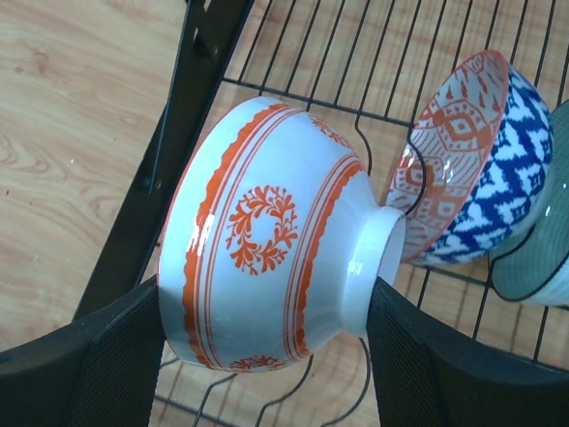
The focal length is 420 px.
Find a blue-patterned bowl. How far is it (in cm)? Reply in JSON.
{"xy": [498, 184], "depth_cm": 17.1}
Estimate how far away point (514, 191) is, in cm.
17.4
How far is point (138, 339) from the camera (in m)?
0.114
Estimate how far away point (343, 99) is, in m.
0.307
